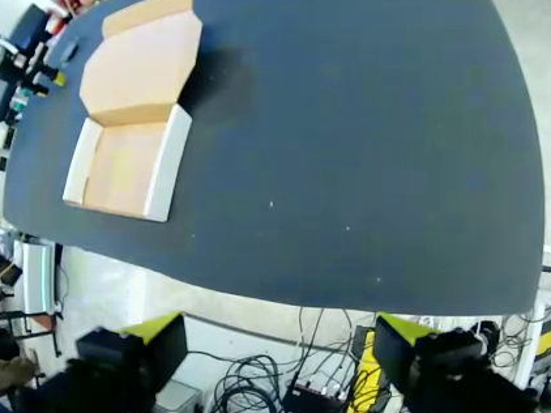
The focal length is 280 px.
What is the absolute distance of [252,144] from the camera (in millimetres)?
315

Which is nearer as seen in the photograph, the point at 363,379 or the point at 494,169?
the point at 494,169

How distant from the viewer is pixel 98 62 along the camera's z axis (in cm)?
33.9

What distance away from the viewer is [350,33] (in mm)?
311

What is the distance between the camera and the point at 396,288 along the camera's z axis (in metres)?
0.252

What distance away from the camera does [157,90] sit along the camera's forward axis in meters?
0.311

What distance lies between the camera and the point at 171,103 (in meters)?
0.310

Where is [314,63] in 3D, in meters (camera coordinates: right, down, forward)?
(0.049, -0.183, 0.315)

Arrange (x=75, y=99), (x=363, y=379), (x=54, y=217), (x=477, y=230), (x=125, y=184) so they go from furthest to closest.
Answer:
1. (x=363, y=379)
2. (x=75, y=99)
3. (x=54, y=217)
4. (x=125, y=184)
5. (x=477, y=230)

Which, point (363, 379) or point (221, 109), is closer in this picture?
point (221, 109)

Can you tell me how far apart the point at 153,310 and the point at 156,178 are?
1.102 meters

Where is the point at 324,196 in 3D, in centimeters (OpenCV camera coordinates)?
(5.1, -1.0, 28.5)

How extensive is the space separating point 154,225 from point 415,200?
1.030 ft

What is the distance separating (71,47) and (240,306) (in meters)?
1.080

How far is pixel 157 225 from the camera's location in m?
0.331

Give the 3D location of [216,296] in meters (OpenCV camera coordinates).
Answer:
(-0.247, 0.371, 1.078)

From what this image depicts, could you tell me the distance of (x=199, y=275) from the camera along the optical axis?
0.306 m

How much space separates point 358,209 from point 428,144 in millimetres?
112

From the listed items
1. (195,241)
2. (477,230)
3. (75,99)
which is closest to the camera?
(477,230)

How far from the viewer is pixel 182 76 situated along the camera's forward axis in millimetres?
294

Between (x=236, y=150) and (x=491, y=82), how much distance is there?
1.166 ft

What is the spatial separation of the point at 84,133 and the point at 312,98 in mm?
358

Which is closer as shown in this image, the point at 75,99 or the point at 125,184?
the point at 125,184
